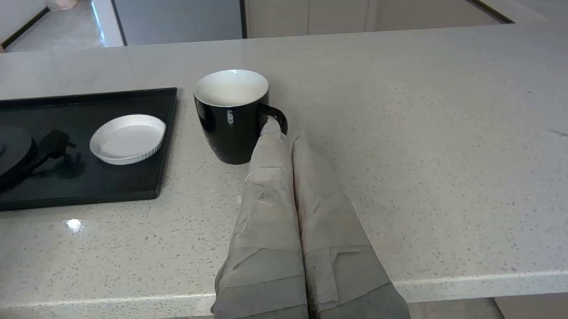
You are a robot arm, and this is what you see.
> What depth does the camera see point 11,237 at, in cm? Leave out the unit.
35.1
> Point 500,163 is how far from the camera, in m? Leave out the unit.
0.445
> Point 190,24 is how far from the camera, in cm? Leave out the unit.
162.6
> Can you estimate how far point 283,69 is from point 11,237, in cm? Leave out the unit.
45.3
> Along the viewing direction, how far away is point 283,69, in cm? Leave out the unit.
61.8
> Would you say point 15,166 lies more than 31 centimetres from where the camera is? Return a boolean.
True
